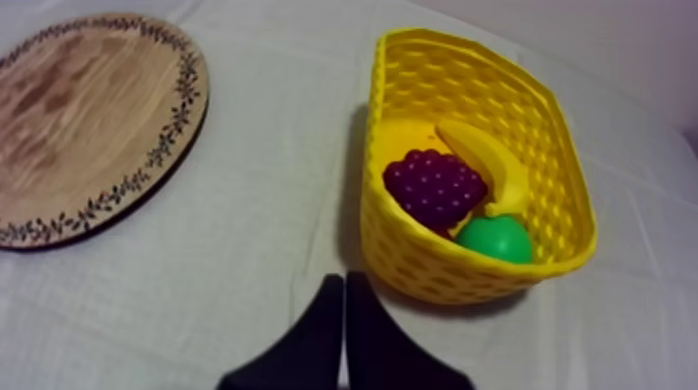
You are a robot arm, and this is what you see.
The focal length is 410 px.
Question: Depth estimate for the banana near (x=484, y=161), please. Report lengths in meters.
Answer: Estimated at 0.354 m.

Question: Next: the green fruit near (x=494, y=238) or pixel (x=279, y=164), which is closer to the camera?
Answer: I'd say the green fruit near (x=494, y=238).

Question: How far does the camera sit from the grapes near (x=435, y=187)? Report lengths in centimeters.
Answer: Approximately 31.0 cm.

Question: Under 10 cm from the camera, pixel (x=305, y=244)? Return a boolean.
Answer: False

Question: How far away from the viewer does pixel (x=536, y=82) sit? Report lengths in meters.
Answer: It's roughly 0.332 m from the lens.

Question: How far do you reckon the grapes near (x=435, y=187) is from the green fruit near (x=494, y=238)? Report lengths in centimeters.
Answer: About 6.3 cm apart.

